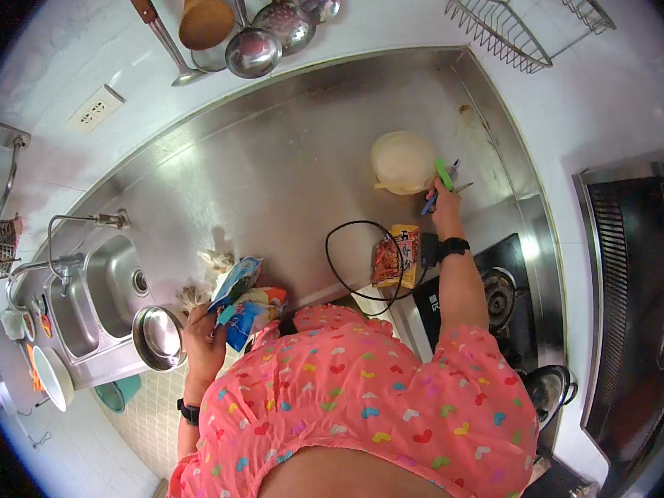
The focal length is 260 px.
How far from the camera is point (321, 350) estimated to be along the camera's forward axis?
27.5 cm

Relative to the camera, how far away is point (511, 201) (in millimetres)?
629

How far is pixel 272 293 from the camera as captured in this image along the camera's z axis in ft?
1.577

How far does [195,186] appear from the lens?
0.561 m

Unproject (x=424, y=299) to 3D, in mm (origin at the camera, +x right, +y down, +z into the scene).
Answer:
(252, 139, 660)

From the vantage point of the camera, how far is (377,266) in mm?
584

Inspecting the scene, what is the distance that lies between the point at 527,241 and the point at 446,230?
40.2 centimetres

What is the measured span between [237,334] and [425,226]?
52.2cm

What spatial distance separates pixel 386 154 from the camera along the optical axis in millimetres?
575

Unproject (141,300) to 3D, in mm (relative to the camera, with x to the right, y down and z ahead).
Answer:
(-651, 176, 675)

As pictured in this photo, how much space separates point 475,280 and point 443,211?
16.8cm

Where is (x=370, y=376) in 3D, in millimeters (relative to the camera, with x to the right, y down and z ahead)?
(37, 128, 231)

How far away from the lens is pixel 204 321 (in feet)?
1.127

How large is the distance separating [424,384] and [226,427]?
0.667 ft

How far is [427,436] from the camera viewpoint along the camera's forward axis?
15.7 centimetres

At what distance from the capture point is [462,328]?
0.324 metres
